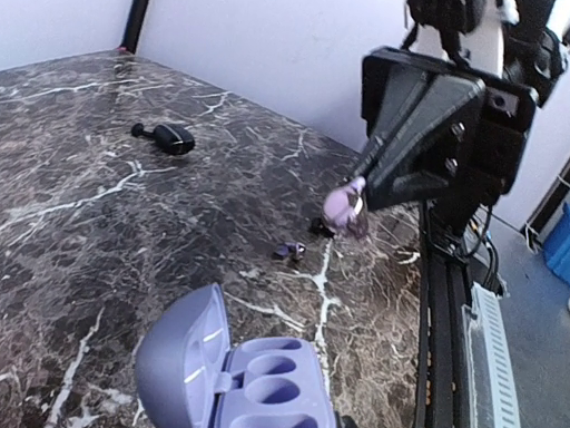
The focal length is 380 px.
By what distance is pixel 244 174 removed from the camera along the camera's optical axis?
0.469 metres

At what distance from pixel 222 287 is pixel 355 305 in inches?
4.98

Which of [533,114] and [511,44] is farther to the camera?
[511,44]

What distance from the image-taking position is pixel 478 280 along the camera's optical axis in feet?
1.586

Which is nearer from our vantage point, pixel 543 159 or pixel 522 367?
pixel 522 367

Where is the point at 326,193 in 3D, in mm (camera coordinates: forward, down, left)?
(514, -28, -56)

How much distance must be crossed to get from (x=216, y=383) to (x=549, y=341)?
20.58 inches

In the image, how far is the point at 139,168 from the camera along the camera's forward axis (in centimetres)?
39.4

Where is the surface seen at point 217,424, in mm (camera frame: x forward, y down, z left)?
(72, 44, 14)

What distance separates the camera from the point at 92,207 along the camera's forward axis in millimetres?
316

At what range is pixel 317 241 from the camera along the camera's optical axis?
0.409 metres

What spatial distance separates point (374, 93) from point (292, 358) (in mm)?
172

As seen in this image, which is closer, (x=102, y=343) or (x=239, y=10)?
(x=102, y=343)

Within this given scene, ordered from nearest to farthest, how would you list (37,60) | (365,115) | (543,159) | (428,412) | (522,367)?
(365,115)
(428,412)
(522,367)
(37,60)
(543,159)

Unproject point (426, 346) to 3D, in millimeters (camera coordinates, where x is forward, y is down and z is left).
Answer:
(334, 124, -137)

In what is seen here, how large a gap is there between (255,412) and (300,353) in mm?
30

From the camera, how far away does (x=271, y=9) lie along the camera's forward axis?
0.713m

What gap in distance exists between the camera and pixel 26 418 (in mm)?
154

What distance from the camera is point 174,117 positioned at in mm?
540

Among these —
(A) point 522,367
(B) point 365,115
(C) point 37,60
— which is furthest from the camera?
(C) point 37,60

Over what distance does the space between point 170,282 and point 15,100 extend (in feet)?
1.226

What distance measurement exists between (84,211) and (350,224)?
10.14 inches

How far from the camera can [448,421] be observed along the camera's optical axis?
26.3cm
